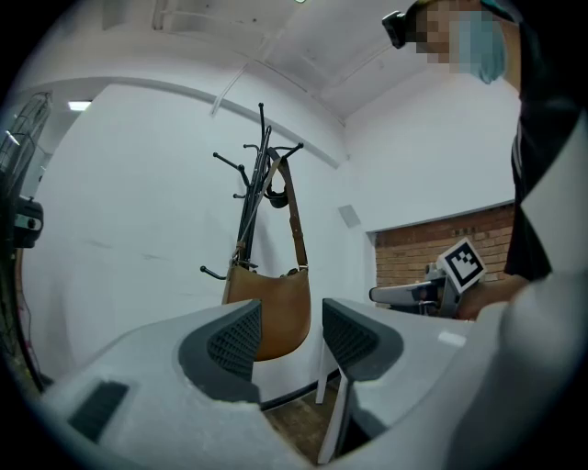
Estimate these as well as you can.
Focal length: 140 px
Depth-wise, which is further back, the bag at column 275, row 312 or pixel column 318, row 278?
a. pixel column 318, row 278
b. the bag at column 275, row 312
a. pixel column 318, row 278
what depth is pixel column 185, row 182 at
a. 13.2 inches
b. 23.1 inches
b. 23.1 inches
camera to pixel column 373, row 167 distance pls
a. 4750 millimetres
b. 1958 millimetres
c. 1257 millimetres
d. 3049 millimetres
c. 1257 millimetres
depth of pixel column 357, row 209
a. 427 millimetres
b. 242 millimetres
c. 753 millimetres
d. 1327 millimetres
d. 1327 millimetres
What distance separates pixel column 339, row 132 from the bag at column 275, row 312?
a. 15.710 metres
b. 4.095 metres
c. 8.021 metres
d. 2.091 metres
d. 2.091 metres
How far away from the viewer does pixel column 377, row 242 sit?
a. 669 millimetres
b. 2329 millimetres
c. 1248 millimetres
c. 1248 millimetres
